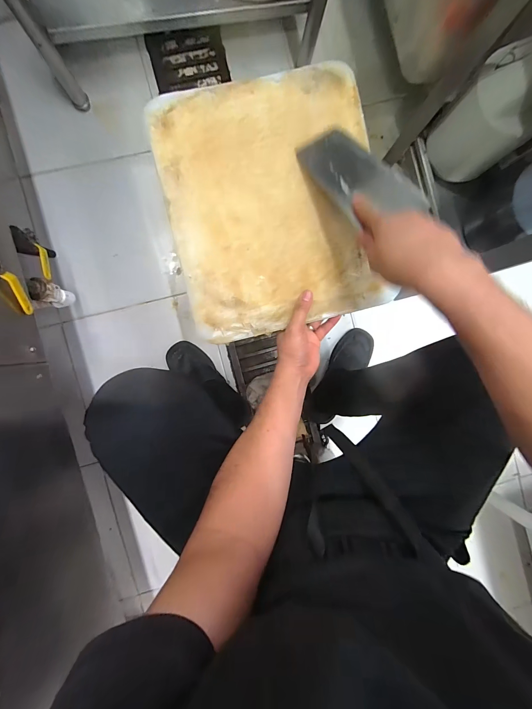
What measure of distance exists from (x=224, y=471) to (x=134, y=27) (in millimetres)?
932

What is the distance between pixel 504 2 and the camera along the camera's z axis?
1.267 feet

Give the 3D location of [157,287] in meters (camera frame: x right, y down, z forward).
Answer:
(-0.321, -0.198, 0.862)

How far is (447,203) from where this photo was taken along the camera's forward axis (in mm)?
617

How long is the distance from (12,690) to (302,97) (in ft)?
2.611

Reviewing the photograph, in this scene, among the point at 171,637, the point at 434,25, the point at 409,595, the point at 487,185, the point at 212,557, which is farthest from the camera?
the point at 487,185

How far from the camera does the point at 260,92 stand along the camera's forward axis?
452 millimetres

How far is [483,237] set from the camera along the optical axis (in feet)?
2.170

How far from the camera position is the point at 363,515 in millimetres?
366

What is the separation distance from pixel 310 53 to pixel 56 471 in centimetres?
108.3

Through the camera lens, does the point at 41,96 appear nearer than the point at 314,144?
No

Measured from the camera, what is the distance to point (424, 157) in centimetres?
61.0

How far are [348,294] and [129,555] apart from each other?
36.18 inches

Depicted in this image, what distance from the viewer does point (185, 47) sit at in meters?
0.811

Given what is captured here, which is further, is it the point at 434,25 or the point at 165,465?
the point at 434,25

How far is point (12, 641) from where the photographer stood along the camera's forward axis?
0.971 feet

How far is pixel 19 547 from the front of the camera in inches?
13.01

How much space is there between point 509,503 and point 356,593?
84.6 centimetres

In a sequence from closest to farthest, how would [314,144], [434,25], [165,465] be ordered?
[165,465], [314,144], [434,25]

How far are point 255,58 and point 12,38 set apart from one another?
2.007 ft

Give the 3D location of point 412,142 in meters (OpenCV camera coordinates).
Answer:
(0.306, -0.443, 0.612)

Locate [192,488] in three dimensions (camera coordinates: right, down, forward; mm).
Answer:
(-103, 189, 413)
